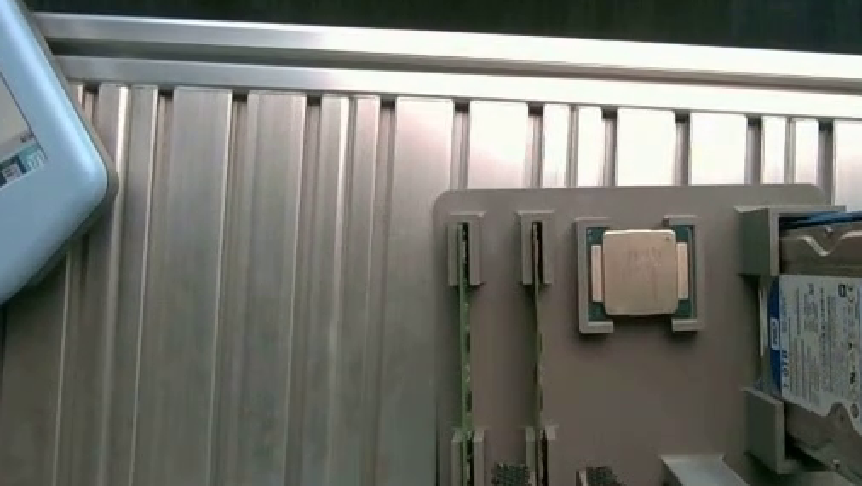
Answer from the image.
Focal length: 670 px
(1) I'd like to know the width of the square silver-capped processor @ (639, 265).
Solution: 38mm
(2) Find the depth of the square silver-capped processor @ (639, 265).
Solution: 337mm
